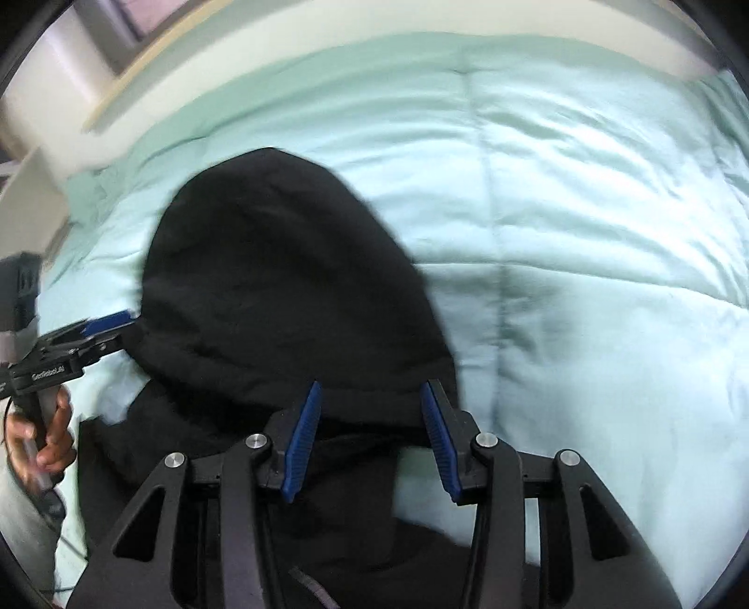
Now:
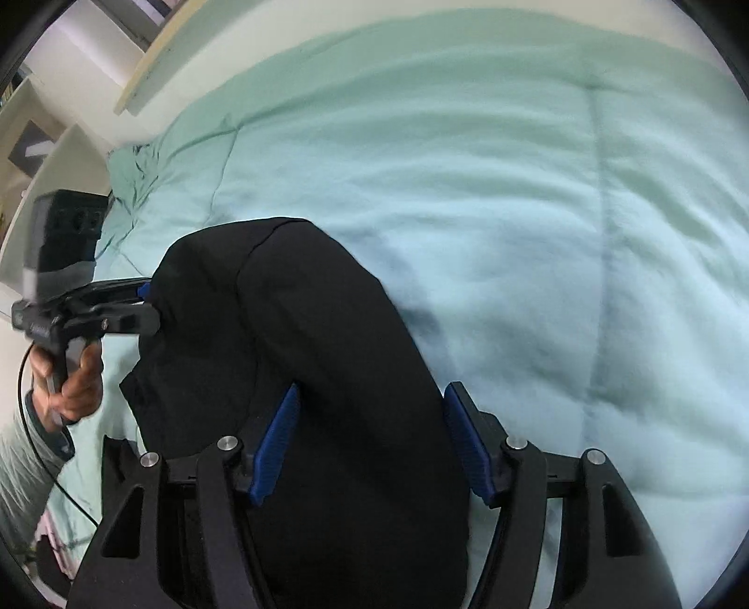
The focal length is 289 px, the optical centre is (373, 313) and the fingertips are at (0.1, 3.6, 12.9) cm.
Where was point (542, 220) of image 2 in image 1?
[436, 147]
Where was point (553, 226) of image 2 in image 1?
[444, 149]
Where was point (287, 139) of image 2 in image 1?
[261, 132]
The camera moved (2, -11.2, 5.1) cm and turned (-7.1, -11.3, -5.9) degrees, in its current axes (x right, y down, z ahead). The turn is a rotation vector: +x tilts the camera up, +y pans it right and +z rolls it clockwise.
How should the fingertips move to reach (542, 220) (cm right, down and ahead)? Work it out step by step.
In image 1: (436, 147)
Lens distortion: too large to triangulate
Depth ≈ 13.3 cm
Right of the camera ≈ 9.3 cm
Down from the camera ≈ -5.1 cm
From the fingertips = (right, down, depth) − fingertips = (9.3, -5.1, 13.3) − (0.1, 3.6, 12.9) = (9.2, -8.7, 0.4) cm
Would closing now pinch that exact spot? no
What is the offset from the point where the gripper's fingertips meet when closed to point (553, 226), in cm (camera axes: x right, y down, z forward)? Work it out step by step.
In image 1: (444, 149)
Lens distortion: too large to triangulate
Depth ≈ 12.9 cm
Right of the camera ≈ 9.7 cm
Down from the camera ≈ -4.7 cm
From the fingertips = (right, down, depth) − fingertips = (9.7, -4.7, 12.9) − (0.1, 3.6, 12.9) = (9.6, -8.3, 0.0) cm
Would closing now pinch that exact spot? no
